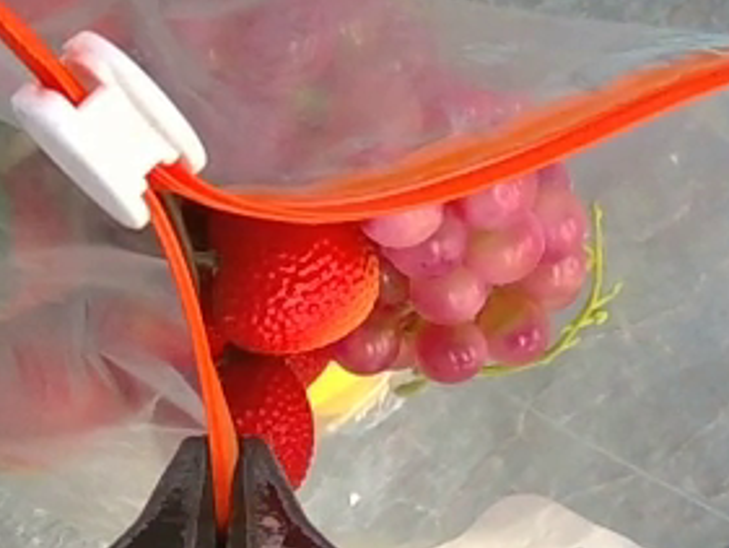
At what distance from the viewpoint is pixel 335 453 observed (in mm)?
394

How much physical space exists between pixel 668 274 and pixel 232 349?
29.5 cm

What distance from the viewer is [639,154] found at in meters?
0.456

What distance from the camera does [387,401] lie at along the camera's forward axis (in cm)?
40.3

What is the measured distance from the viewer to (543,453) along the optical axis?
0.453 meters

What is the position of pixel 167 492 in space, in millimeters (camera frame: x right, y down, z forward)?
(-23, 25, 114)

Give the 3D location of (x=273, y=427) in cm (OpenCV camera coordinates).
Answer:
(-2.1, 3.5, 22.8)

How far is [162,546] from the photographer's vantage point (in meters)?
0.096

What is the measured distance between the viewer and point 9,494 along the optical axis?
0.328 meters

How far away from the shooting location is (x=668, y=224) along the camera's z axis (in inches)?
18.56

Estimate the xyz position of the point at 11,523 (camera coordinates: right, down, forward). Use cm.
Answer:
(-12.0, 8.5, 33.0)

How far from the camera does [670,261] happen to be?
47.6 cm

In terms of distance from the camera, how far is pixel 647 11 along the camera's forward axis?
1.463ft
